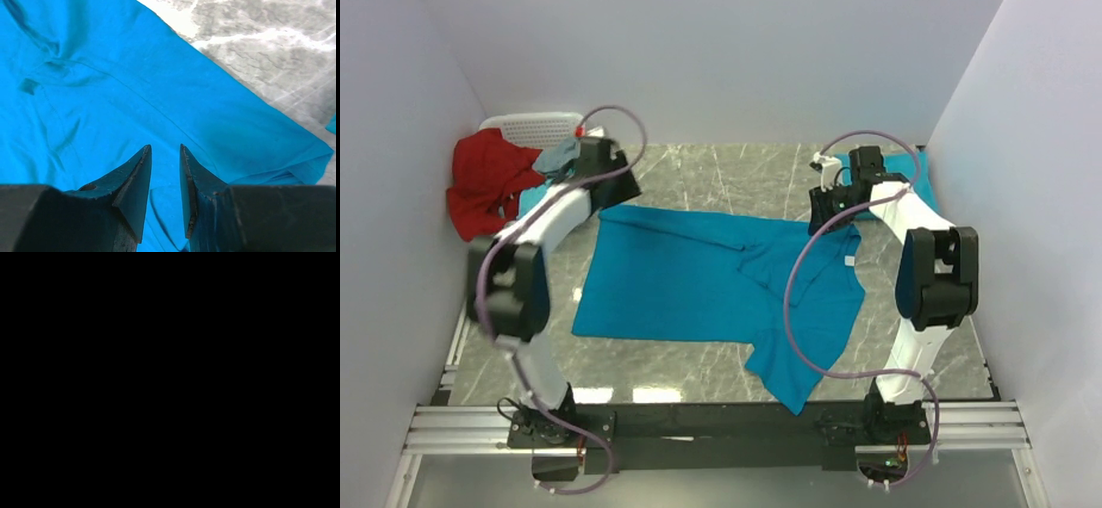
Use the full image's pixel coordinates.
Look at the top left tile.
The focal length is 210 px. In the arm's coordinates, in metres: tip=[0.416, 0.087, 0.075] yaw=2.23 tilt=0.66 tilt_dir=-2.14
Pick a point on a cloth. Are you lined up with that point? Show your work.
Cloth: at (105, 94)
Where the gripper would land, going straight down: (182, 129)
Offset right in the image ≈ -0.082 m
Offset up in the image ≈ 0.031 m
Image right, in the arm's axes = (cos(yaw), sin(yaw)) = (cos(2.23), sin(2.23)) = (-0.612, 0.790)
Image up, in the arm's axes = (-sin(yaw), cos(yaw)) = (-0.790, -0.612)
Move = offset right * image right + offset up * image up = -0.082 * (-0.612, 0.790) + 0.031 * (-0.790, -0.612) = (0.026, -0.084) m
Target = tip + move = (0.416, 0.087) + (0.026, -0.084) = (0.442, 0.003) m
Length of the move = sqrt(0.026^2 + (-0.084)^2) = 0.088 m
Lined up (within 0.02 m)? 0.088 >= 0.02, so no
